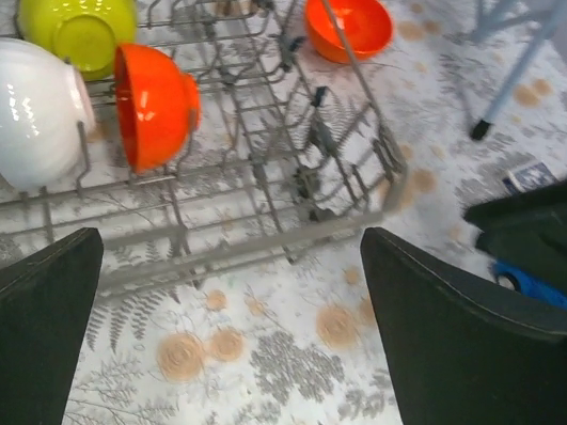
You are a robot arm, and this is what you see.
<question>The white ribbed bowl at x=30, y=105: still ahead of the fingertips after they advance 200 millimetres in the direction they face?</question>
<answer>no</answer>
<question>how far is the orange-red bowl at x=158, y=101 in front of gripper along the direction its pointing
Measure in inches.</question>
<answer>7.3 inches</answer>
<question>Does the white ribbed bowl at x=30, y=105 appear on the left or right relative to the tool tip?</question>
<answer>left</answer>
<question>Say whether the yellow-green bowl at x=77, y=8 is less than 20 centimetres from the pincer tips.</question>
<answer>no</answer>
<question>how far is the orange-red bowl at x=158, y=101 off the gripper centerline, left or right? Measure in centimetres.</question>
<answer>left: 6.1 centimetres</answer>
